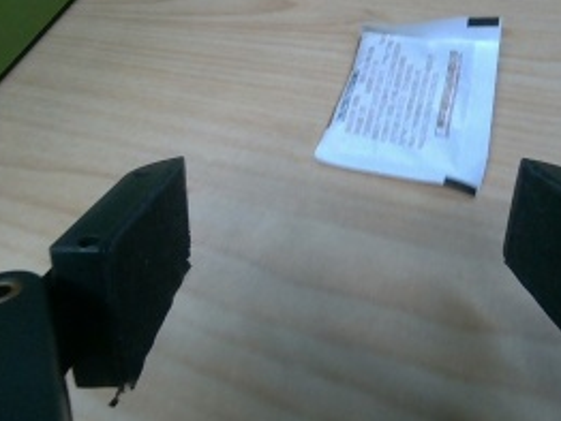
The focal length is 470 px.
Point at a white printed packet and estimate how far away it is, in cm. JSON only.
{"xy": [407, 131], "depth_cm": 14.3}
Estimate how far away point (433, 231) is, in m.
0.13
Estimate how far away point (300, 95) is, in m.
0.16
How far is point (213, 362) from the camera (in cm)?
11.3
